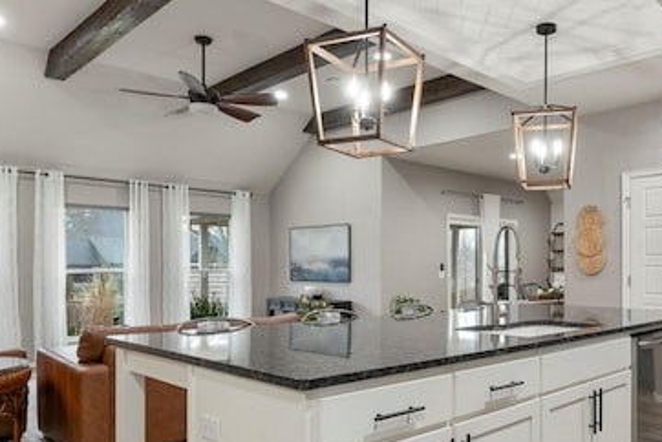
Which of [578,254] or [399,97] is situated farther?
[399,97]

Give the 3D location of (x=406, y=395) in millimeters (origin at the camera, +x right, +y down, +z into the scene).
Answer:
(230, 524, 1652)

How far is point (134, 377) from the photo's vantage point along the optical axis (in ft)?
7.81

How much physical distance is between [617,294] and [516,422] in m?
3.71

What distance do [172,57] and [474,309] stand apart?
4.01 m

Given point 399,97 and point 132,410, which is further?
point 399,97

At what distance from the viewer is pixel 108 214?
7919 mm

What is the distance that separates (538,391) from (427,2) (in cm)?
240

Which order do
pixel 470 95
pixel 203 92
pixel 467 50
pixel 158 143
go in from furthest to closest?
pixel 158 143 → pixel 470 95 → pixel 203 92 → pixel 467 50

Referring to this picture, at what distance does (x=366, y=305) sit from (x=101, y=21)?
4.22 meters

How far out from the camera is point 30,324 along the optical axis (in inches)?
278

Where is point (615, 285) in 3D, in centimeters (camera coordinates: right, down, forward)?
(275, 62, 509)

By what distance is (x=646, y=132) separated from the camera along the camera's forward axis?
495 cm

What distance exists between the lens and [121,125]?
7.10 meters

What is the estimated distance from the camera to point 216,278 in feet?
28.5

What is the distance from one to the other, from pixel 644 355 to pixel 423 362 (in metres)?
1.71

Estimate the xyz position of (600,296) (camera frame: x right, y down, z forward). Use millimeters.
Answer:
(2668, 749, 5225)

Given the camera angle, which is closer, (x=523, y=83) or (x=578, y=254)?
(x=523, y=83)

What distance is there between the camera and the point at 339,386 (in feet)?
4.98

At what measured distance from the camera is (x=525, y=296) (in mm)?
8250

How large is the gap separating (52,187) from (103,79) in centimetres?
149

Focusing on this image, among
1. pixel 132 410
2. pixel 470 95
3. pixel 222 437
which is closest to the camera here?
pixel 222 437

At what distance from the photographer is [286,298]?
8314 mm
